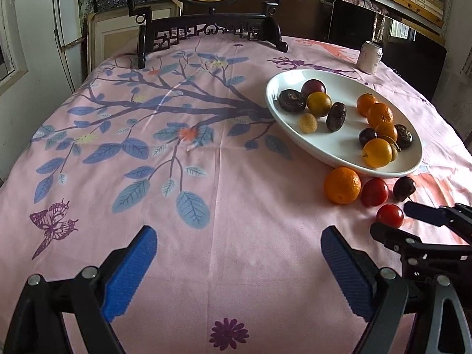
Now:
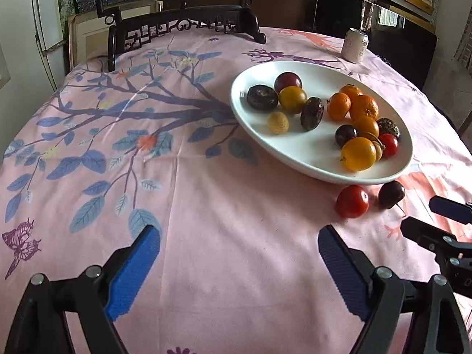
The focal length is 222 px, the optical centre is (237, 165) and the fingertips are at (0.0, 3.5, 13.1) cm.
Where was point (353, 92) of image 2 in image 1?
[370, 100]
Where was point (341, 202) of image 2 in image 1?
[365, 192]
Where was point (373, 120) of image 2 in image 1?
[391, 125]
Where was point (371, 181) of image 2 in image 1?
[389, 174]
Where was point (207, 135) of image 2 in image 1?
[245, 130]
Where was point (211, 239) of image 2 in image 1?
[255, 219]
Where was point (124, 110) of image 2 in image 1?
[161, 104]
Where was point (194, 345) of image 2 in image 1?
[242, 316]
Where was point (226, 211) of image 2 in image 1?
[267, 196]
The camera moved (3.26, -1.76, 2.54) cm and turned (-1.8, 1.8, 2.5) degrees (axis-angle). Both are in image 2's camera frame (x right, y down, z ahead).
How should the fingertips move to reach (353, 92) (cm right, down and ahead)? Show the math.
Same point in image 1: (370, 100)
Lens distortion: too large to triangulate
Estimated depth ≈ 28.0 cm
Right of the camera ≈ 16.8 cm
Down from the camera ≈ -10.6 cm
From the fingertips = (right, down, depth) - fingertips = (16.8, -10.6, 28.0) - (0.0, 3.5, 13.1) = (16.8, -14.1, 14.9) cm
Is that point where the fingertips would close? no
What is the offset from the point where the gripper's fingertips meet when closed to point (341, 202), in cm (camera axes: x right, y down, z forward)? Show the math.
Same point in image 1: (365, 192)
Lens distortion: noticeable, but triangulation still works here
With the camera's turn undone = (365, 192) rotated by (1.8, -1.8, -2.5) degrees = (356, 179)
Shift in y = 179 - 202 = -23 px
Pixels from centre = 179 - 165 = 14 px
Depth = (focal length · move down - pixels from centre · move ahead) / shift = (222 · (-1.76) - 14 · 2.54) / (-23) = (-390.72 - 35.56) / (-23) = -426.28 / (-23) = 18.5 cm
Right of the camera ≈ 9.4 cm
Down from the camera ≈ 3.3 cm
From the fingertips = (right, down, depth) - fingertips = (9.4, 3.3, 18.5) - (0.0, 3.5, 13.1) = (9.4, -0.2, 5.4) cm
Is that point where the fingertips would close? no
